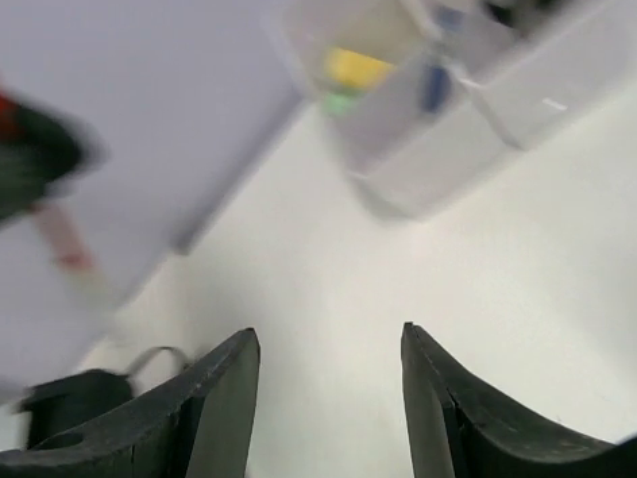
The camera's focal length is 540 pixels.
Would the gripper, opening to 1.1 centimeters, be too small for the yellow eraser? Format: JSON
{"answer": true}
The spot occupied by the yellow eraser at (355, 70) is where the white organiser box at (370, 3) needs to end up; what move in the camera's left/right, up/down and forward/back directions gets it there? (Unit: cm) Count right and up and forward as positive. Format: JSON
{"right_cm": -1.0, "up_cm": -4.8, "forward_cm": -0.2}
